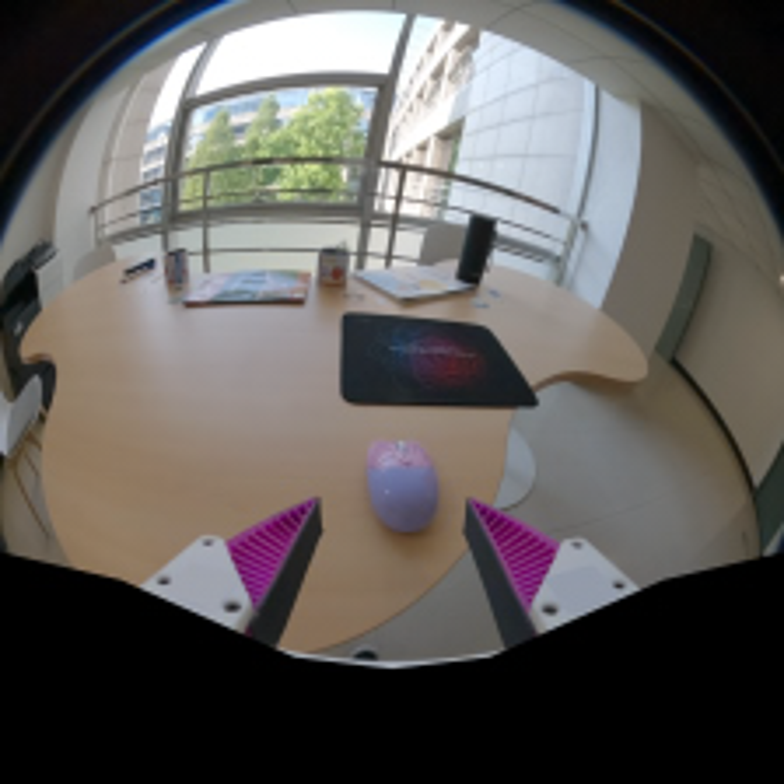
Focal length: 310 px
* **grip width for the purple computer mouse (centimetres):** 5.9
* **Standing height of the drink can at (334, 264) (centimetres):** 8.2
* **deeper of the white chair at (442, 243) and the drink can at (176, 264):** white chair
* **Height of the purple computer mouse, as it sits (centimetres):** 3.5
